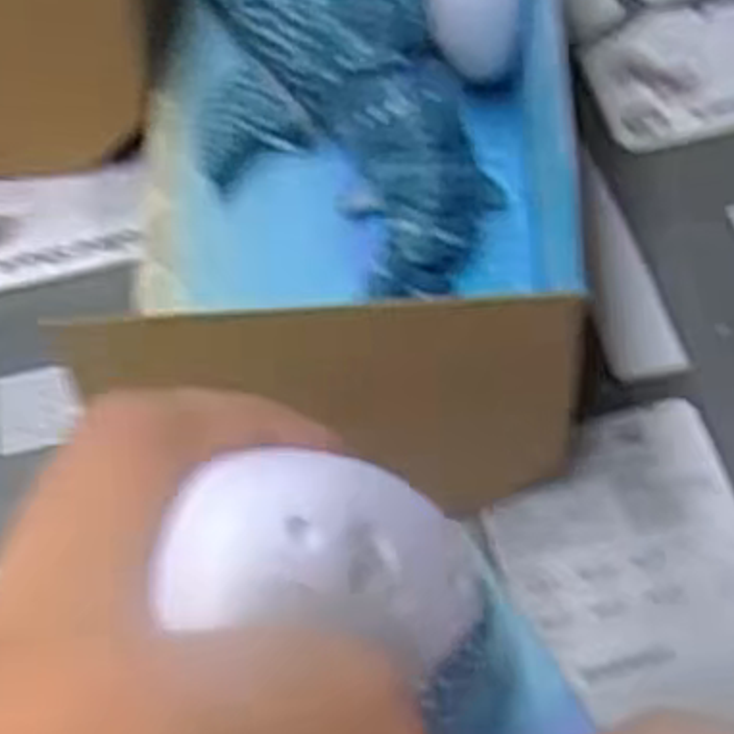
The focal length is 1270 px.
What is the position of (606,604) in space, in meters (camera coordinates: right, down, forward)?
(0.083, 0.082, 0.437)

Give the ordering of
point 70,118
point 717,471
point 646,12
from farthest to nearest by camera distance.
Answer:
point 70,118, point 646,12, point 717,471

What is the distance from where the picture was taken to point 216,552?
195 millimetres

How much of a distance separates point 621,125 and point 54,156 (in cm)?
30.0

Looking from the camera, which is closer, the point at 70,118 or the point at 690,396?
the point at 690,396

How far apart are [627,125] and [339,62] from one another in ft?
0.494

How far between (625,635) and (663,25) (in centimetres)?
31.1

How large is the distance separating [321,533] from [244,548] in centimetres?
1.2

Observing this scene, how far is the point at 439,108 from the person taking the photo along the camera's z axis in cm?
47.9

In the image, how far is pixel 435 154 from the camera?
18.42 inches

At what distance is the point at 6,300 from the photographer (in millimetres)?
544

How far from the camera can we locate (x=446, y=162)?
46.9cm

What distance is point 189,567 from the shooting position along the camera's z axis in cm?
19.3

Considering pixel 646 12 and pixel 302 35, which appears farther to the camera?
pixel 646 12

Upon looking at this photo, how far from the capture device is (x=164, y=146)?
530 millimetres

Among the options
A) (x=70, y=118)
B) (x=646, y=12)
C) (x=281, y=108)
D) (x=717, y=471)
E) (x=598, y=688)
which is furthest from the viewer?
(x=70, y=118)

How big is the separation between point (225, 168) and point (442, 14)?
10.5cm

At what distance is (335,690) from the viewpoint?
0.180 meters

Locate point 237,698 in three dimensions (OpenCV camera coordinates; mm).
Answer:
(-17, 43, 167)

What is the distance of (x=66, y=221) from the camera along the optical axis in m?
0.558

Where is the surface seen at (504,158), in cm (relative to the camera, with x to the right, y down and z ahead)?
(5.5, -8.3, 50.6)

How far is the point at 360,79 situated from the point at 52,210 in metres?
0.159

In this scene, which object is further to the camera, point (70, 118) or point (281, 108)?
point (70, 118)
